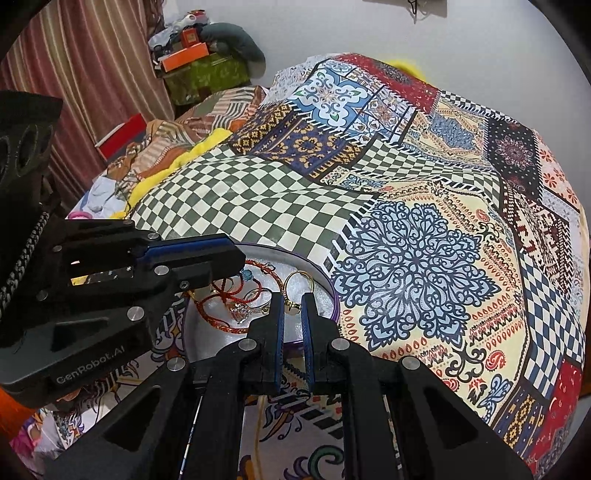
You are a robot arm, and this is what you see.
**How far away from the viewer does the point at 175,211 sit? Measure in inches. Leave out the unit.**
8.9

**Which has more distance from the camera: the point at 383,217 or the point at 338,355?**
point at 383,217

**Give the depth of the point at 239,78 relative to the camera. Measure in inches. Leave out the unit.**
48.6

